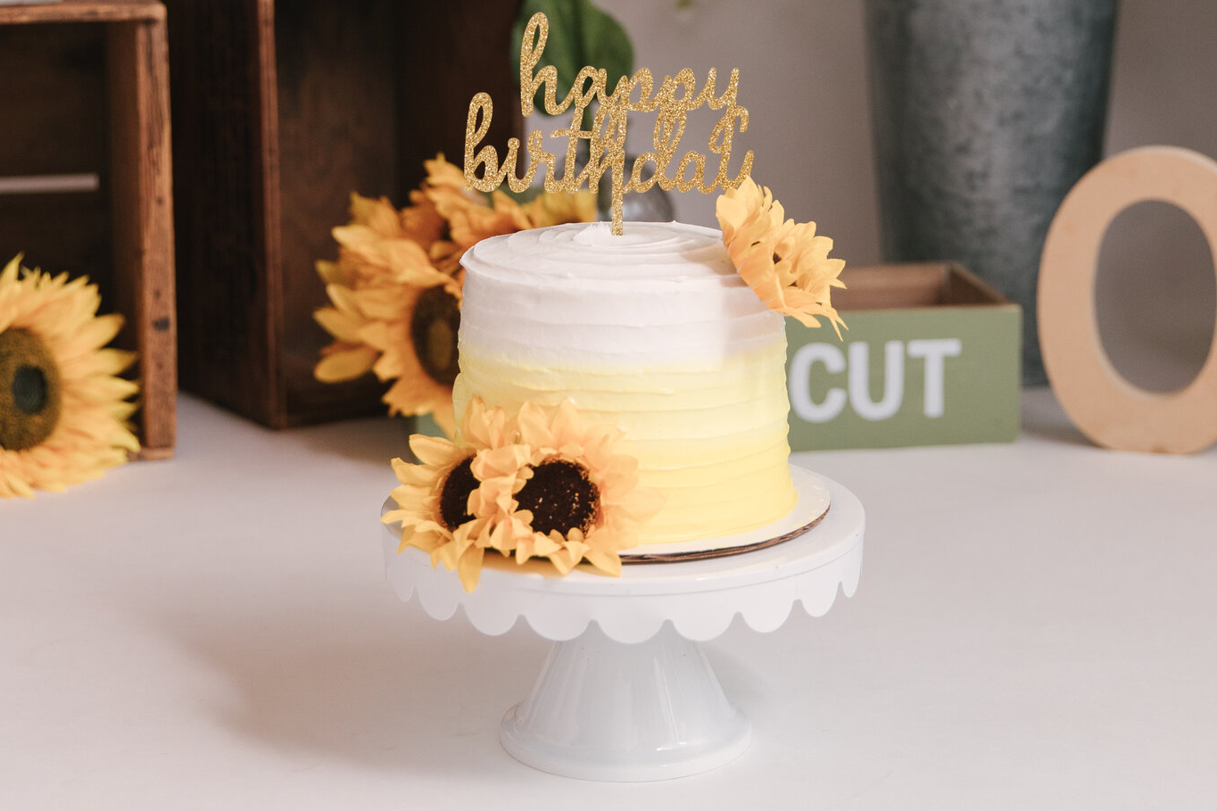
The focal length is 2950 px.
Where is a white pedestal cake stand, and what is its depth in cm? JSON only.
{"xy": [640, 643], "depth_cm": 134.7}
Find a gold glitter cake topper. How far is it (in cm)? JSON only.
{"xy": [608, 133], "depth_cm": 137.6}
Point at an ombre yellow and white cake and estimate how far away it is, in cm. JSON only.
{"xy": [641, 362], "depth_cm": 129.1}
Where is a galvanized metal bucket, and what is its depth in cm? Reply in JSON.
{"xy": [988, 97], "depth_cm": 199.0}
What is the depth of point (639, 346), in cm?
129.1
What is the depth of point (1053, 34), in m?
1.981
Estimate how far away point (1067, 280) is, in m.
1.867
